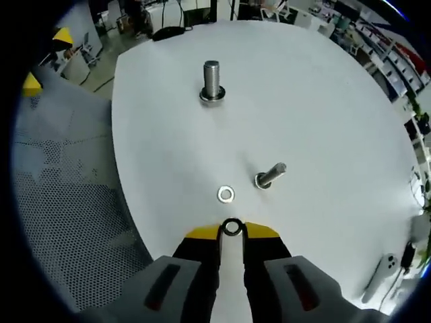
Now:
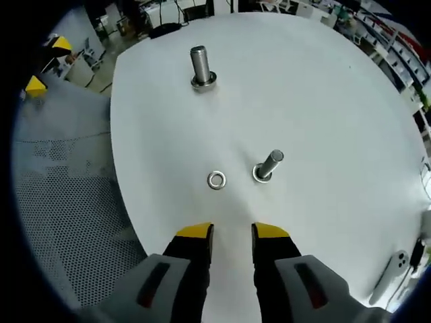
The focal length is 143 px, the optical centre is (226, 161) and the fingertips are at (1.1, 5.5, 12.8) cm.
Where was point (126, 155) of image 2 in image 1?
[130, 163]
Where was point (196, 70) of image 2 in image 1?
[206, 85]
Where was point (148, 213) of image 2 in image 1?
[152, 220]
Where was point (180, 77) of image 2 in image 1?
[187, 87]
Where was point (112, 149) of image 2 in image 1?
[114, 155]
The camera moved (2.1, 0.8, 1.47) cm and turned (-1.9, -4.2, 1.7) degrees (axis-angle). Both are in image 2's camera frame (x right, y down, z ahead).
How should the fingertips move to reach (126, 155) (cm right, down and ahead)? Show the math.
Same point in image 1: (130, 163)
Lens distortion: too large to triangulate
Depth ≈ 16.2 cm
Right of the camera ≈ -13.7 cm
Down from the camera ≈ -0.8 cm
Offset = (right, down, depth) - fingertips = (-13.7, -0.8, 16.2) - (1.1, 5.5, 12.8) = (-14.8, -6.3, 3.4) cm
Is that point where the fingertips would close? no
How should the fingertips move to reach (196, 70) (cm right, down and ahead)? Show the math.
Same point in image 1: (206, 85)
Lens distortion: too large to triangulate
Depth ≈ 15.5 cm
Right of the camera ≈ -3.9 cm
Down from the camera ≈ -11.7 cm
Offset = (right, down, depth) - fingertips = (-3.9, -11.7, 15.5) - (1.1, 5.5, 12.8) = (-5.0, -17.2, 2.7) cm
Is that point where the fingertips would close? no
